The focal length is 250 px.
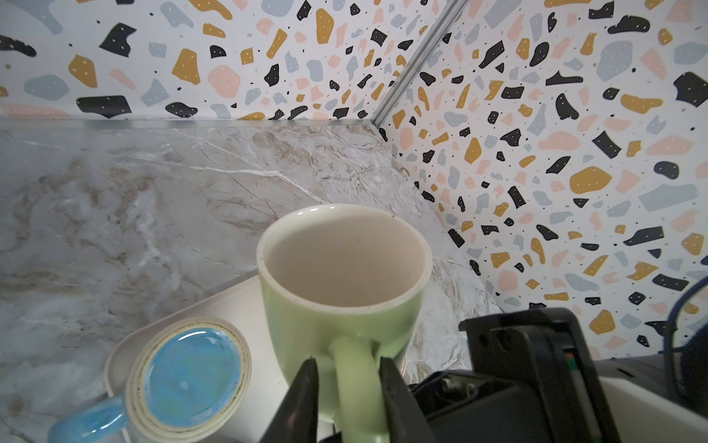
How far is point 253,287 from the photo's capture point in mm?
359

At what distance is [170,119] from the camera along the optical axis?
43.7 cm

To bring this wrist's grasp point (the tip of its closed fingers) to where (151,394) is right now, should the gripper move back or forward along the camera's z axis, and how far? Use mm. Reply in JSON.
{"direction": "forward", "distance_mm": 80}

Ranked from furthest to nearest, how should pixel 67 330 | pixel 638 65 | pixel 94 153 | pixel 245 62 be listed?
1. pixel 638 65
2. pixel 245 62
3. pixel 94 153
4. pixel 67 330

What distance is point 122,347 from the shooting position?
25.6 cm

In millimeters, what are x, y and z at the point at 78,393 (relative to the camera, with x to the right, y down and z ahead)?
(-256, 141, 234)

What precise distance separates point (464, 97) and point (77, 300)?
82.7cm

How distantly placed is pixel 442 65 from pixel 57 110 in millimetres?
783

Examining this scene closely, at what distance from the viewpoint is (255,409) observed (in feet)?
0.97

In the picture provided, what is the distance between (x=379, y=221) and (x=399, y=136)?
74.3 cm

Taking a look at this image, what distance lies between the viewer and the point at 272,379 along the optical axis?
32.0 cm

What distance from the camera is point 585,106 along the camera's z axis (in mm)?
533

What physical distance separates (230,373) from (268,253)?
15.0 centimetres

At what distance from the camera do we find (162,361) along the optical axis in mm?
185

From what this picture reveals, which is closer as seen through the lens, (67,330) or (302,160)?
(67,330)

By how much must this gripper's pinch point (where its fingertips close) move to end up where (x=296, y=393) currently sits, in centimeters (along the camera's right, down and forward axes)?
(-1.5, -0.6, -1.9)

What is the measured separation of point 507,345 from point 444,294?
0.51m

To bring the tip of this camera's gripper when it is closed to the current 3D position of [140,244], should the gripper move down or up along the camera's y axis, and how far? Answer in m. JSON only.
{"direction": "up", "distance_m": 0.038}

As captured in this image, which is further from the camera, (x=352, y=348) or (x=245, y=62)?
(x=245, y=62)

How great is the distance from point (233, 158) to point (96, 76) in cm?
18.9

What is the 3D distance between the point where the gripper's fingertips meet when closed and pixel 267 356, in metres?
0.28

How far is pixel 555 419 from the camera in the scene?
0.09 metres

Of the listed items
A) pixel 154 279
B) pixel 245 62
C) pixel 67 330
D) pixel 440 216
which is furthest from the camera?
pixel 440 216

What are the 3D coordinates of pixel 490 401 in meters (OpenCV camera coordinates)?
(0.050, 0.055, 0.087)

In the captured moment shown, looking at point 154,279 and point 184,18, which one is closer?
point 154,279

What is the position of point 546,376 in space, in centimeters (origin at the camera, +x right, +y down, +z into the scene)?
(7.1, 4.8, 8.9)

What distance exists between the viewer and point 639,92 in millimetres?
484
